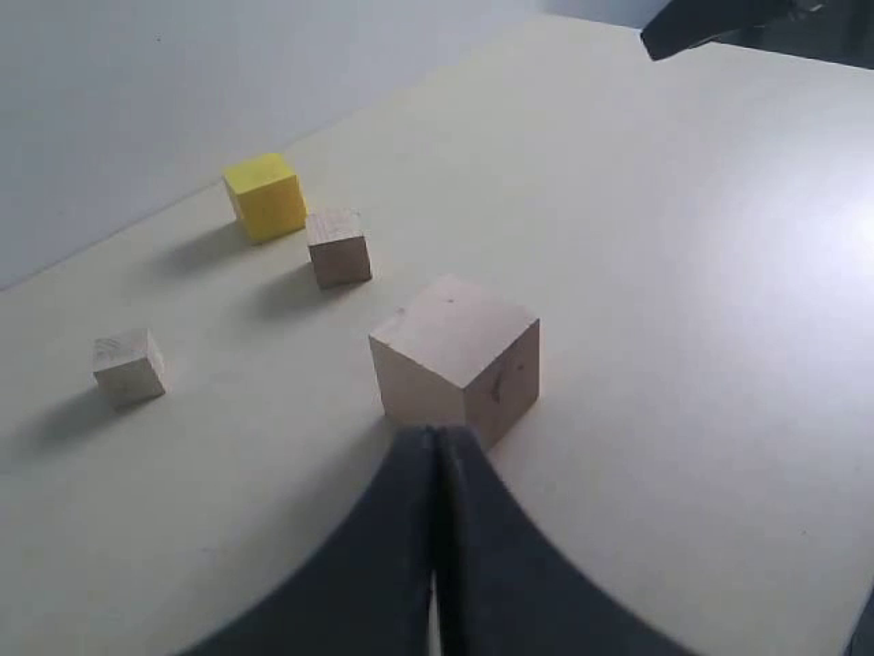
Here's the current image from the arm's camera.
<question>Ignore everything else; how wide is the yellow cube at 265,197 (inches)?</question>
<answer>2.7</answer>
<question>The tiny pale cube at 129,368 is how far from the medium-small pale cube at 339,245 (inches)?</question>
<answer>7.5</answer>
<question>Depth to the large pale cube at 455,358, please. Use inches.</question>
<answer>16.1</answer>
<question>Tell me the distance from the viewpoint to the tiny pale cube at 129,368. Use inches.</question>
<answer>19.6</answer>
